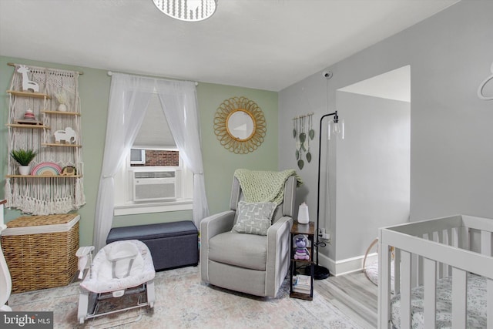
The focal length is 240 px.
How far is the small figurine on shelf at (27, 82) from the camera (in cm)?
253.5
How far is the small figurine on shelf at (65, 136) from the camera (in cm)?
269.7
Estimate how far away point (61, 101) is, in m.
2.668
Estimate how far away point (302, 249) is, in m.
2.324
